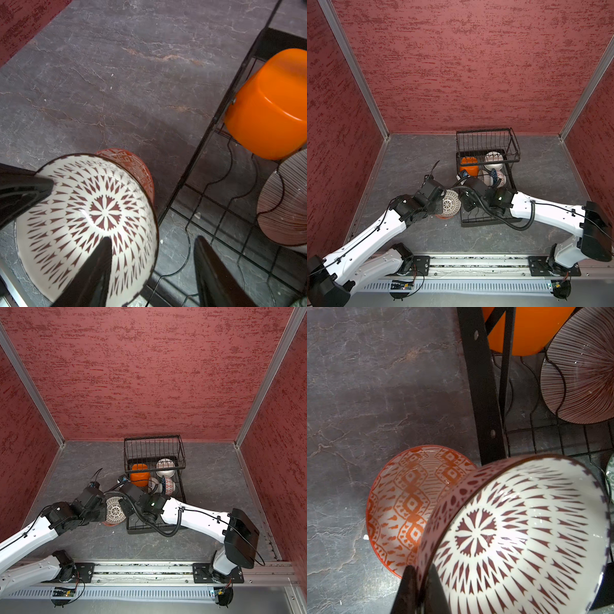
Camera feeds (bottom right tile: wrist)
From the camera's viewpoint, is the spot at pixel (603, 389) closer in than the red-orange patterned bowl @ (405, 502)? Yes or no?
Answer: No.
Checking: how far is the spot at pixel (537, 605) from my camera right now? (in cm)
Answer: 13.7 centimetres from the camera.
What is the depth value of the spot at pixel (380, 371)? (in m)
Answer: Maybe 0.225 metres.
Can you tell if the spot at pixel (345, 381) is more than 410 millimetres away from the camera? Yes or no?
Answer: No.
